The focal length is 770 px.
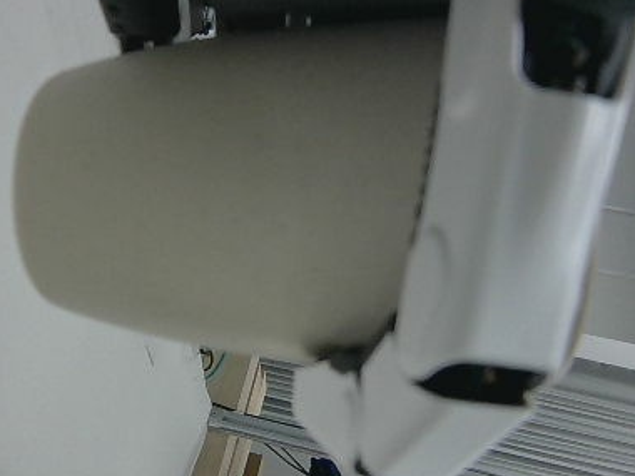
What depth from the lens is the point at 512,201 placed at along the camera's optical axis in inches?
3.09

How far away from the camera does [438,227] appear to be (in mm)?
84

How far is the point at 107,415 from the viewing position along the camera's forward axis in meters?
0.799

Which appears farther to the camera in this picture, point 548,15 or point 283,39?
point 283,39

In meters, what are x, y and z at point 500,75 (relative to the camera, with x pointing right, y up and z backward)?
(0.017, 0.016, -0.075)

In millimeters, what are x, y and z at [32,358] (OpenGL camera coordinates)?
(-221, -94, -588)

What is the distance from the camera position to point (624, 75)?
7.6 centimetres

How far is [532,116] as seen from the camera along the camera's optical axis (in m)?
0.075

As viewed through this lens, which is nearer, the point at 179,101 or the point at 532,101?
the point at 532,101

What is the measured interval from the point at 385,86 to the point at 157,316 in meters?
0.054

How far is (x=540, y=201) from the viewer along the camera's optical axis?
7.8 cm

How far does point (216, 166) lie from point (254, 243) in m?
0.013

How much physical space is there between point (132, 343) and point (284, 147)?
0.757 meters

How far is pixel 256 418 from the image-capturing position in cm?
134.7

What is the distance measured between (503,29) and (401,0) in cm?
2.7

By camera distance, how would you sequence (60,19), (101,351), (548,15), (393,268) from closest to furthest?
1. (548,15)
2. (393,268)
3. (60,19)
4. (101,351)

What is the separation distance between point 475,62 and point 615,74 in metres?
0.013

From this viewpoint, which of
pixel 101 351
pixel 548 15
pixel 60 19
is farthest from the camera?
pixel 101 351

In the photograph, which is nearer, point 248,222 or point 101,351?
point 248,222

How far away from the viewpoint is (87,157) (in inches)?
4.98

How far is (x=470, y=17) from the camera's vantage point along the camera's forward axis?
0.078 metres

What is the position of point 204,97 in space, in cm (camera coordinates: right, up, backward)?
(-1.8, 2.2, -12.0)

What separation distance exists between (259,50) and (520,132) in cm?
5.7
